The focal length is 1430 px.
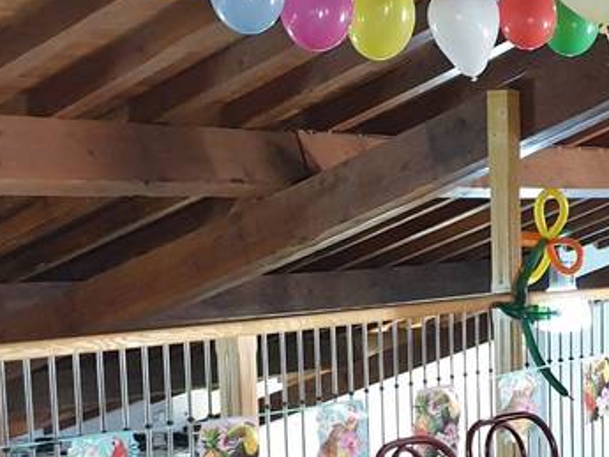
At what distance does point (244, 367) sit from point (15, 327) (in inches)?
159

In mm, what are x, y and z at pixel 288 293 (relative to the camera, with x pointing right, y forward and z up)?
(-113, 11084, -496)

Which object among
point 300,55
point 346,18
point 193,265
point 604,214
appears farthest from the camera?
point 604,214

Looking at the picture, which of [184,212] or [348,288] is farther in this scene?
[348,288]

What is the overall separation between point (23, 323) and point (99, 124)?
241 centimetres

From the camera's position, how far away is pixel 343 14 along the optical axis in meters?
5.21

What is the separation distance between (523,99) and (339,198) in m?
1.26

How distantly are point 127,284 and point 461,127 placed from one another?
2398 mm

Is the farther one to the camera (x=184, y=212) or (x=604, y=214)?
(x=604, y=214)

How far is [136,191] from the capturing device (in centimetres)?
797

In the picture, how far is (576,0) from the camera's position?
12.9ft

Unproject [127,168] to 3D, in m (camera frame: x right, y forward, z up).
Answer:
(-0.92, 7.80, 0.32)

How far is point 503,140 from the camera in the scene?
26.0 feet

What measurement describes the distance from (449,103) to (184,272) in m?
1.97

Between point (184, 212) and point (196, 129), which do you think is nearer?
point (196, 129)

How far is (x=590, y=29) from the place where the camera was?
20.2 ft

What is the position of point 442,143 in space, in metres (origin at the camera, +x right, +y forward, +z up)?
(0.80, 8.37, 0.50)

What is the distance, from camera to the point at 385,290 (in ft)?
39.9

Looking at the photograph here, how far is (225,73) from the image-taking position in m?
7.71

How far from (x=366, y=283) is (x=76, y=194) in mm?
4370

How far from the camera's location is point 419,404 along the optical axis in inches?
242

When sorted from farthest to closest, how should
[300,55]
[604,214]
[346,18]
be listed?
[604,214], [300,55], [346,18]

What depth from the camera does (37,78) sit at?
736 centimetres
